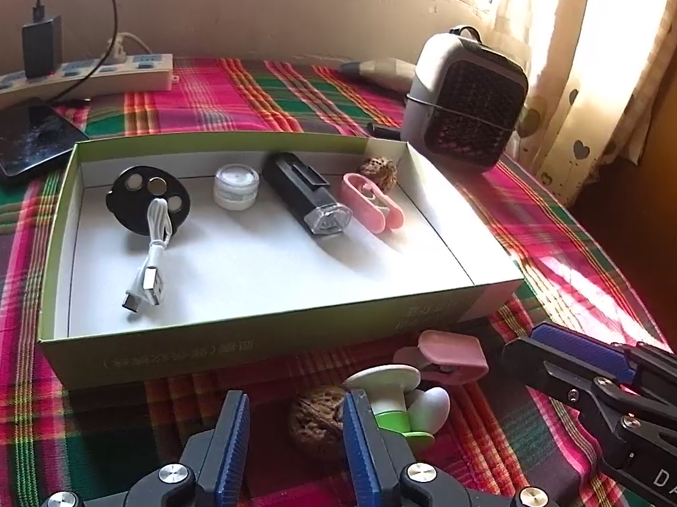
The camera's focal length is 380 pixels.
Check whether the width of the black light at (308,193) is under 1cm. No.
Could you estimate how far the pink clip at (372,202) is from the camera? Approx. 24.1cm.
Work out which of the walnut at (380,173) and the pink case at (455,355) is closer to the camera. The pink case.
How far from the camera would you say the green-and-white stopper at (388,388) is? Approx. 14.0cm.
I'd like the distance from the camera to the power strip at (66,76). Approx. 28.7cm.
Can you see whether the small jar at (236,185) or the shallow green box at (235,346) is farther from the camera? The small jar.
